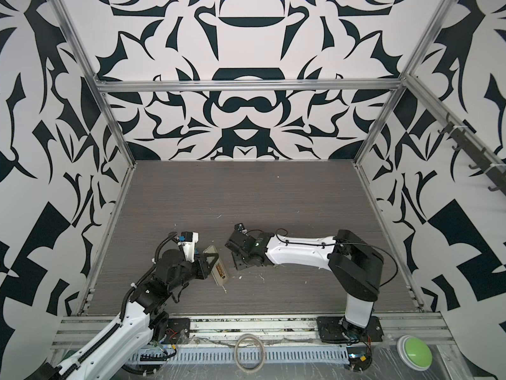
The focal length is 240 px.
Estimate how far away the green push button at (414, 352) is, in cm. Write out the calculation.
True size ≈ 9.1 cm
Edges: (402, 360), (427, 344)
Apparent size = √((427 - 402)² + (360 - 344)²) = 30 px
Distance from the camera = focal length · true size / apparent size = 240 · 9.1 / 30 = 72.8 cm
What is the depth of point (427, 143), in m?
0.835
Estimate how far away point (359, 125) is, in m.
1.125
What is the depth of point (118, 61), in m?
0.880
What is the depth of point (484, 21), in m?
0.654
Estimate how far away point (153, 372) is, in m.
0.685
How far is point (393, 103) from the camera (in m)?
0.997
